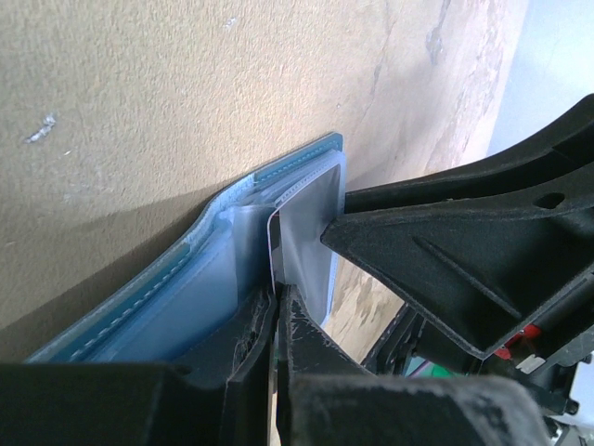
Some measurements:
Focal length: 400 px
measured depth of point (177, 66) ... 10 cm
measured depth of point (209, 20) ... 10 cm
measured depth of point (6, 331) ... 8 cm
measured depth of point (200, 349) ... 8 cm
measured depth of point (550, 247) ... 14 cm
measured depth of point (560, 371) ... 35 cm
